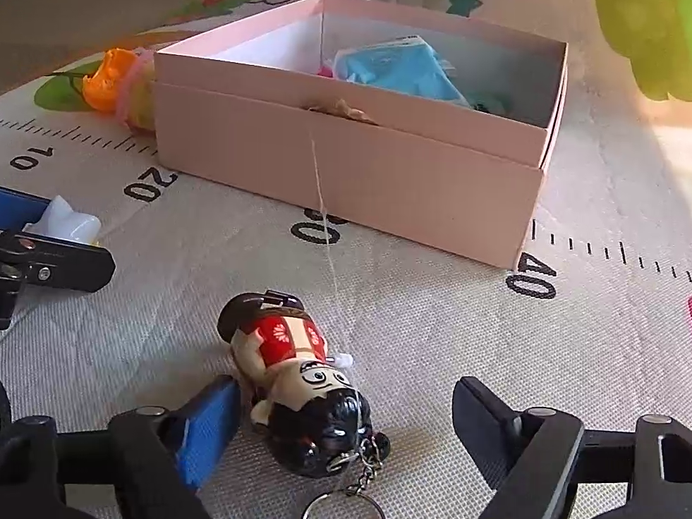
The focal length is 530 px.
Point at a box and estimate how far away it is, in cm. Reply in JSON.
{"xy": [448, 177], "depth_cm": 21.5}
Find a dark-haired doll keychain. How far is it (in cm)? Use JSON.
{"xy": [315, 422], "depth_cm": 11.8}
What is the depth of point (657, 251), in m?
0.251
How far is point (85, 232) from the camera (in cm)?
20.7
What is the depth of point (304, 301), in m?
0.208
